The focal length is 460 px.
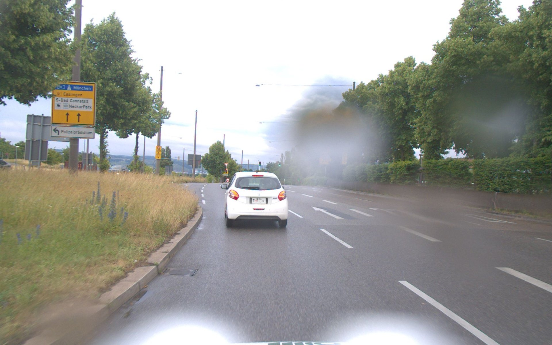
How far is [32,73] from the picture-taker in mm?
13442

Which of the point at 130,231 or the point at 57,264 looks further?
the point at 130,231

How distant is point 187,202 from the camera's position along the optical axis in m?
14.1

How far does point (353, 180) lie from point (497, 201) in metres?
22.6

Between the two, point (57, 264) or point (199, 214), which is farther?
point (199, 214)

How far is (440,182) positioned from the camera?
29.1m

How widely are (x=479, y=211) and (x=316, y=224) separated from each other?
1237 cm

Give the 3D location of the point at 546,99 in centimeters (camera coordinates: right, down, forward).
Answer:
(1205, -304, 2102)

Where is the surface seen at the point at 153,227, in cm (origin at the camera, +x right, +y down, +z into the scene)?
(-276, 119, 1006)

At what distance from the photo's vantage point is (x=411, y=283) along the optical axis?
656cm

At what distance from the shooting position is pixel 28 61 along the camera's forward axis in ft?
43.6

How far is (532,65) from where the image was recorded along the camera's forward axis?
20.7 meters

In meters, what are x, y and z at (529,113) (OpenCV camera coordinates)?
(12.01, -2.60, 22.38)

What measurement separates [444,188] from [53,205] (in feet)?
75.6

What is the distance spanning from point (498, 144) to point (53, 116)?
24.4 m

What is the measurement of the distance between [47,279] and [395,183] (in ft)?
105

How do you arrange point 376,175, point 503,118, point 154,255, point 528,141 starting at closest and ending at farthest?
1. point 154,255
2. point 528,141
3. point 503,118
4. point 376,175

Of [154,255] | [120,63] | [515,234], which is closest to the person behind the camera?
[154,255]

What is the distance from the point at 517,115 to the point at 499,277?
64.0 ft

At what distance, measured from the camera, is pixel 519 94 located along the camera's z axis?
22072 mm

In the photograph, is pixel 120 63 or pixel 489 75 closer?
pixel 489 75

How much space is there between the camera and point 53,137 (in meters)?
19.9

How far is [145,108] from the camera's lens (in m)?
28.9
